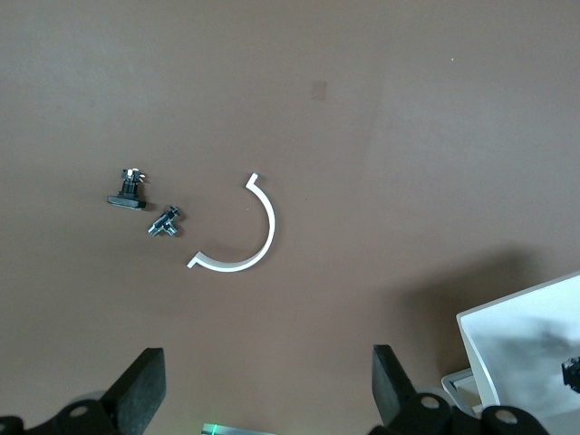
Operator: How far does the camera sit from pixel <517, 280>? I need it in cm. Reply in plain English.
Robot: Pixel <517, 280> sits 62.0 cm from the camera.
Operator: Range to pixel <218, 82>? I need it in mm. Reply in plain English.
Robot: Measured from the camera, pixel <218, 82> is 554 mm away.
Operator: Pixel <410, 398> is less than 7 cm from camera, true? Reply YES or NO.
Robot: NO
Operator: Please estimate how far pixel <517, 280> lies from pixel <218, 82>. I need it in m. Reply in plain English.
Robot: The distance of pixel <517, 280> from pixel <218, 82> is about 0.613 m.
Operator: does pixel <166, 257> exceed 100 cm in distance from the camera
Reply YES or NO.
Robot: NO
